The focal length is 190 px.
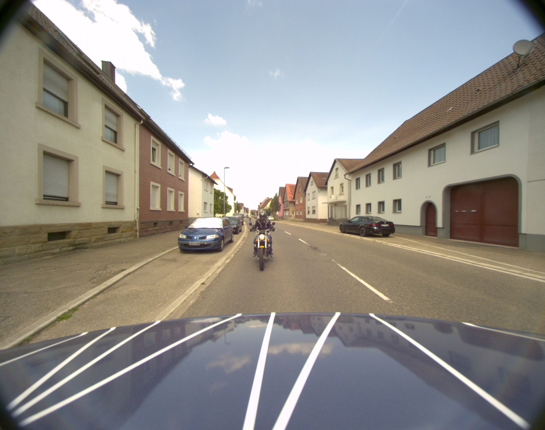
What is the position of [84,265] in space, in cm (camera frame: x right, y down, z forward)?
(-569, 146, 575)

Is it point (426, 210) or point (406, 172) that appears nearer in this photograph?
point (426, 210)

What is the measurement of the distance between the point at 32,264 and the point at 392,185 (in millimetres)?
19186

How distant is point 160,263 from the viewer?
6.58 metres

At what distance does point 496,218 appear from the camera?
8525 millimetres

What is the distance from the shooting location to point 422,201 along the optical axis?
1213 cm

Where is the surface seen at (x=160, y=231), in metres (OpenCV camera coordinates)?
(-8.06, 1.01, 13.63)

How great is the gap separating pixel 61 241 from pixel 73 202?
1.43 meters

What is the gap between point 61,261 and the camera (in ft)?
20.2

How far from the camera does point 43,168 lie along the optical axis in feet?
20.3

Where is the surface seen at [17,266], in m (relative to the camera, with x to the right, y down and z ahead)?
(-7.13, 1.39, 5.34)

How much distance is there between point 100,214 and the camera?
8291 mm

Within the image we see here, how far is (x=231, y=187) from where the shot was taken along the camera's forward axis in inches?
2494

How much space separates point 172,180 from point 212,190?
15.4m

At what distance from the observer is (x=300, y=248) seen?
9.40 meters

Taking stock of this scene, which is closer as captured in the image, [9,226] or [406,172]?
[9,226]

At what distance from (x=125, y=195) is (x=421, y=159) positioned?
17.5 metres

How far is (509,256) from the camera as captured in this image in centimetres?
673

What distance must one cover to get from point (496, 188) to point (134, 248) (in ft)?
53.8

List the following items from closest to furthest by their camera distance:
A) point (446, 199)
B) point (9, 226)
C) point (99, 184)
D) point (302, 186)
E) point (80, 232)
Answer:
point (9, 226) < point (80, 232) < point (99, 184) < point (446, 199) < point (302, 186)

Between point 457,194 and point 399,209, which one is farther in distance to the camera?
point 399,209

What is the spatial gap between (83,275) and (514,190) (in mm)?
15406

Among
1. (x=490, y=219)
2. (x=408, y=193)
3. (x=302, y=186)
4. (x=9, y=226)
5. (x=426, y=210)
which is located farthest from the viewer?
(x=302, y=186)
